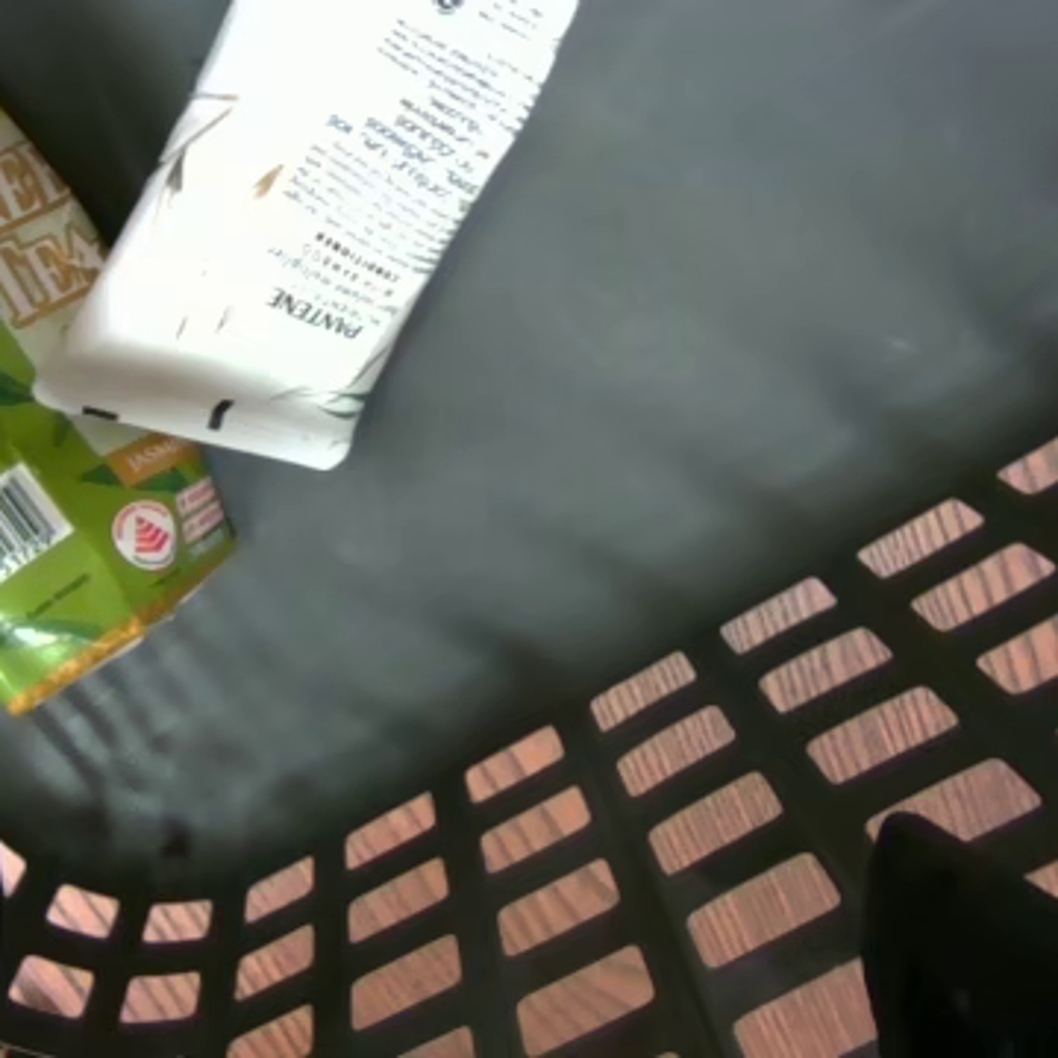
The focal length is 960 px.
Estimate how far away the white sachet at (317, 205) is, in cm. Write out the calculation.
Real size ≈ 5.4 cm
Edge pixels: (175, 130), (434, 268)
Size in the image = sqrt((434 - 175)^2 + (268 - 130)^2) = 293 px
Depth = focal length * real size / size in the image = 960 * 5.4 / 293 = 17.7 cm
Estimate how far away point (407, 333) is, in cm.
22.7
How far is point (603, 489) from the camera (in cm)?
23.9
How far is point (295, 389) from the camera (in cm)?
20.3
